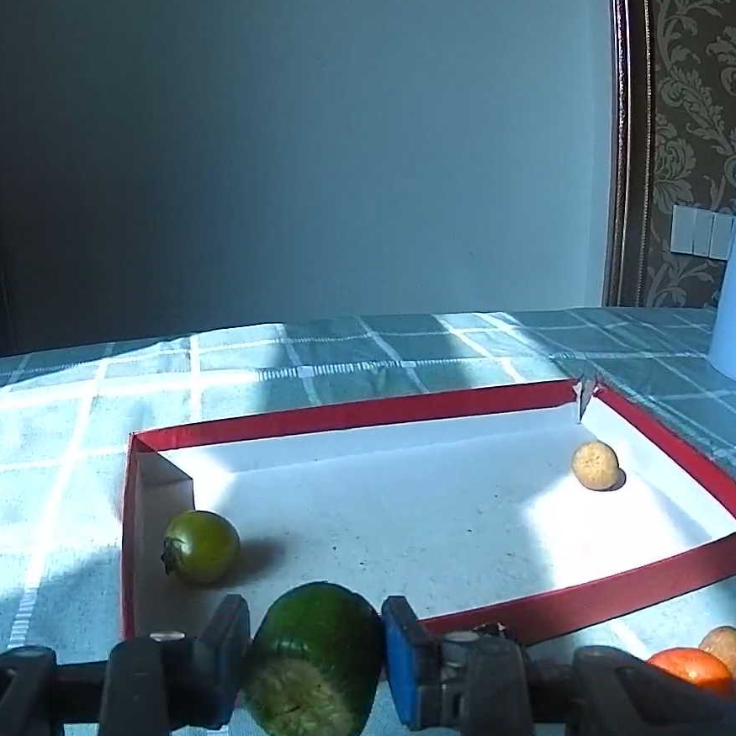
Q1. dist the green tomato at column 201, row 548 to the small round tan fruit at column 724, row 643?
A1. Approx. 23.3 cm.

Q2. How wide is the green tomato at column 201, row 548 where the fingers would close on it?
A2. Approx. 3.4 cm.

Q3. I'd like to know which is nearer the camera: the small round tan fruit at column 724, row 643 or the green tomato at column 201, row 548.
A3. The small round tan fruit.

